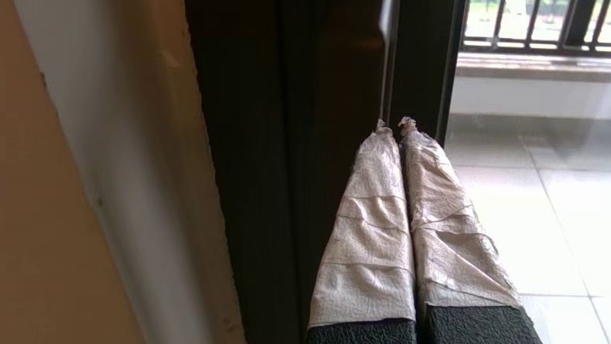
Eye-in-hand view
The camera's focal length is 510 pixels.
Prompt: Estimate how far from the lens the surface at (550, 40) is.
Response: 7.6 feet

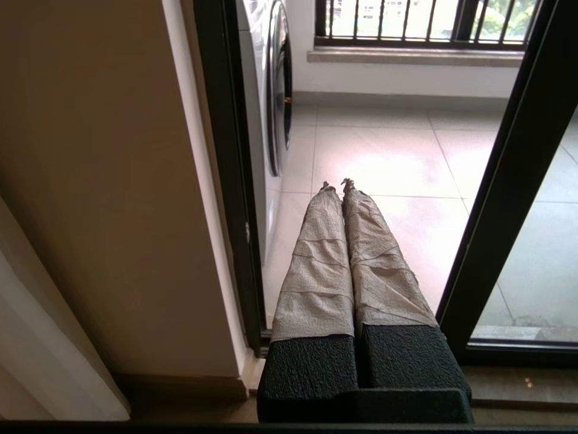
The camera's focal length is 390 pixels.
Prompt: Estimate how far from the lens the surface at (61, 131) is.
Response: 1.8 feet

